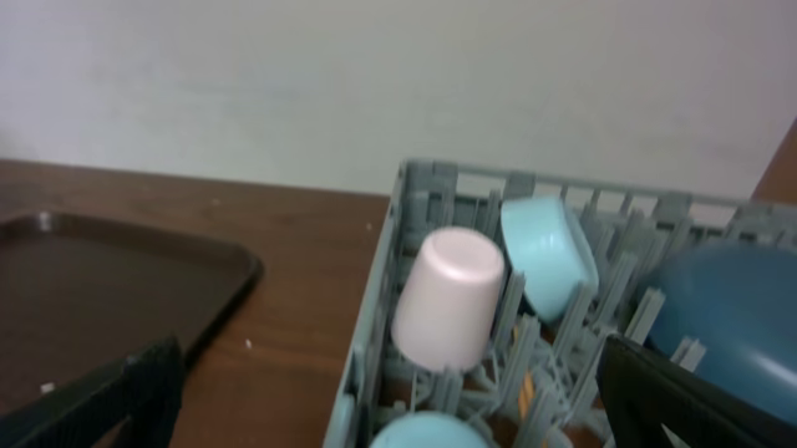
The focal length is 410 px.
Question: Forward distance along the approach axis, fingertips to the large blue bowl near column 726, row 281 (inches)?
Answer: 7.6 inches.

Question: How far left or right of the fingertips is the large blue bowl near column 726, row 281 (inches)?
Answer: 10.1 inches to the right.

